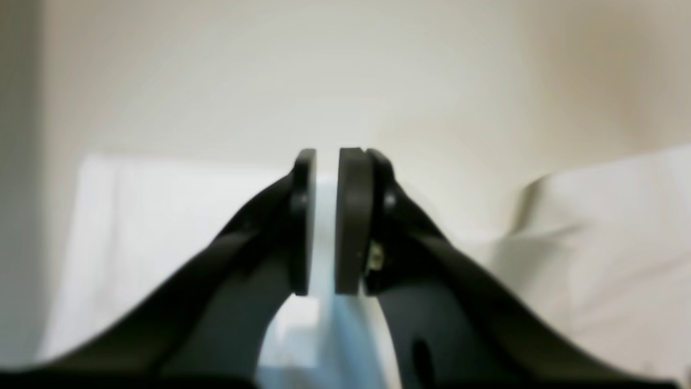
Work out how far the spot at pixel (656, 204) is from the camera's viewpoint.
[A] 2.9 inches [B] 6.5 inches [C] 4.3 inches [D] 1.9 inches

B

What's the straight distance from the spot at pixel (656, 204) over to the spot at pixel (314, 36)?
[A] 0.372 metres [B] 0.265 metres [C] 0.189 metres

C

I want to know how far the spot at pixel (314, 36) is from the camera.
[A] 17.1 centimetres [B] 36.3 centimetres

A

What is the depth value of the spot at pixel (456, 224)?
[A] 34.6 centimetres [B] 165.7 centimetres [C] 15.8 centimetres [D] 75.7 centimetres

C

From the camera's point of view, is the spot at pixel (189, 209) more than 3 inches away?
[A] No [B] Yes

B

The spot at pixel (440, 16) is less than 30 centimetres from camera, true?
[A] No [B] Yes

B

